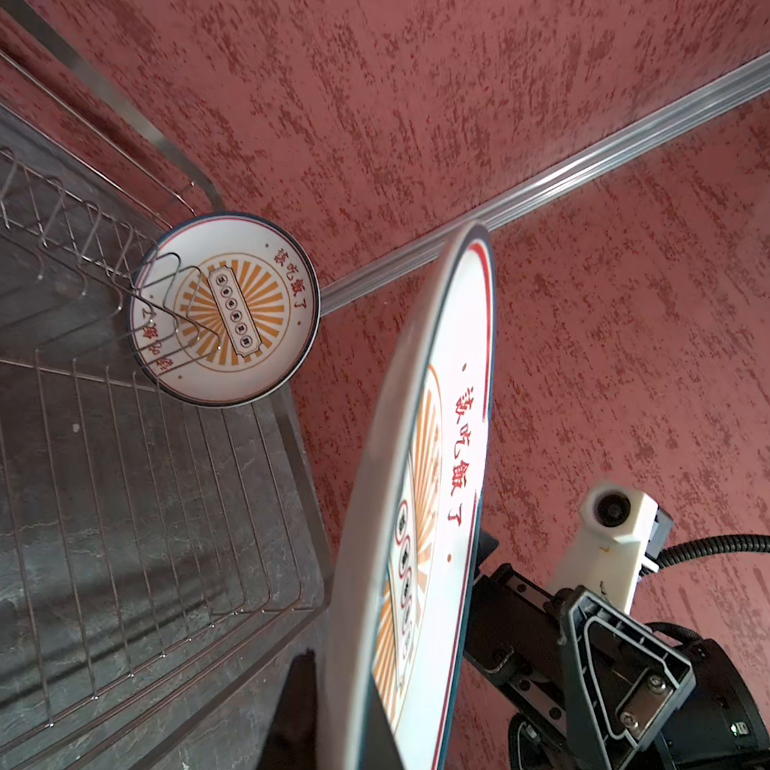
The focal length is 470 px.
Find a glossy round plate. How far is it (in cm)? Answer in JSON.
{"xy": [224, 340], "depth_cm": 43.5}
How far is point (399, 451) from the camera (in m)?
0.078
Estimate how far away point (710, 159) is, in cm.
69.7
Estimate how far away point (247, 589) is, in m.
0.489
